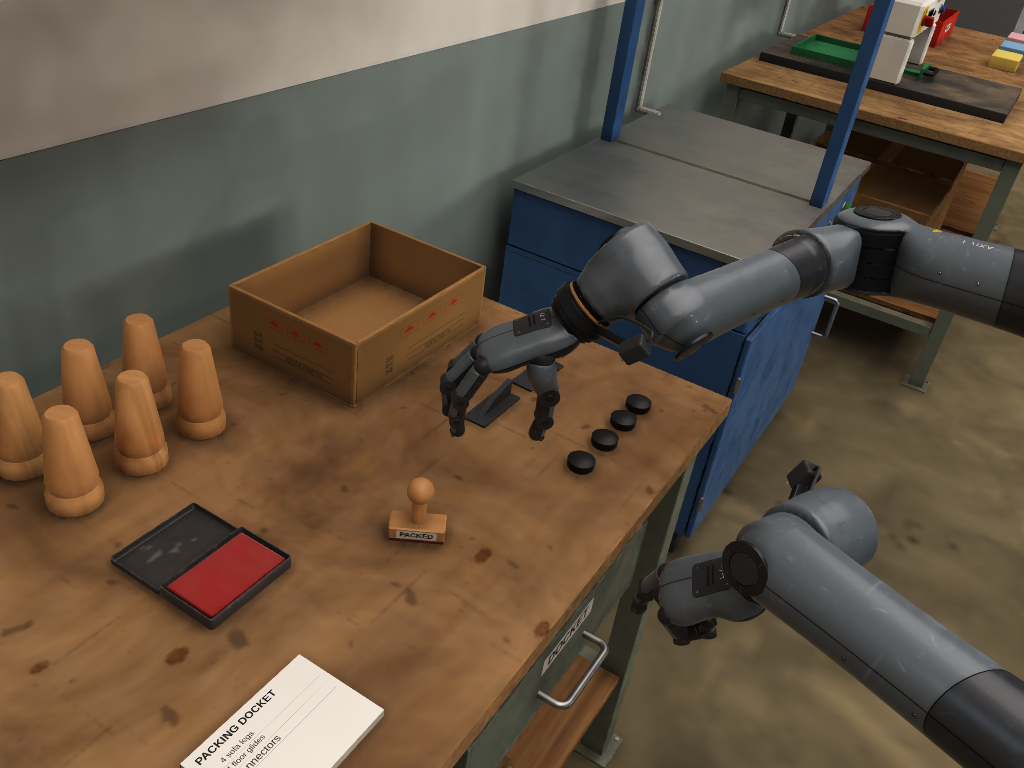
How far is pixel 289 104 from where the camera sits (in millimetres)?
1382

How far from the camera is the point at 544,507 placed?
3.528ft

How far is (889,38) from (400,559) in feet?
8.672

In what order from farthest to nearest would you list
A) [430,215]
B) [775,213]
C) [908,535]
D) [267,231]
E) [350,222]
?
[908,535] → [775,213] → [430,215] → [350,222] → [267,231]

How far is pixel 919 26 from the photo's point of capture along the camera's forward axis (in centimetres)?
285.5

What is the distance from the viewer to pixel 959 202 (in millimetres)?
3929

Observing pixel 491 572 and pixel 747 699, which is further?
pixel 747 699

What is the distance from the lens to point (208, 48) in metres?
1.215

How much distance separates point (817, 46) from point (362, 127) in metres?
2.297

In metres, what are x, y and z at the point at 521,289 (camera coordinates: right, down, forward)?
(0.022, -0.219, 2.112)

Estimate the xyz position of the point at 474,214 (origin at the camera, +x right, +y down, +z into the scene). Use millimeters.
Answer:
(-82, -373, 2001)

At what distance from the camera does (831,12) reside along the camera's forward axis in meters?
4.065

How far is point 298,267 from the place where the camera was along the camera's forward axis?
1.323 metres

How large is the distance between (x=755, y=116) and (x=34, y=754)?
11.467 feet

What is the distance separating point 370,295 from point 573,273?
693 mm

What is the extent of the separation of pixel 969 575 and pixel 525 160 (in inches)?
59.76

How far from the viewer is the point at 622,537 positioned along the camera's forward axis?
3.447 ft

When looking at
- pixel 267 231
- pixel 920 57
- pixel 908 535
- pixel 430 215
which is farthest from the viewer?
pixel 920 57

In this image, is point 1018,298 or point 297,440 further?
point 297,440

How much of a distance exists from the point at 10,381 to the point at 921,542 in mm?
2184

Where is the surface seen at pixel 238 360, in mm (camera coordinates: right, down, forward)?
(-375, -32, 1249)

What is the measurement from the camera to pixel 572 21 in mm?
2044

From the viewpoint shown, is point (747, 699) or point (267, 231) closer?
point (267, 231)
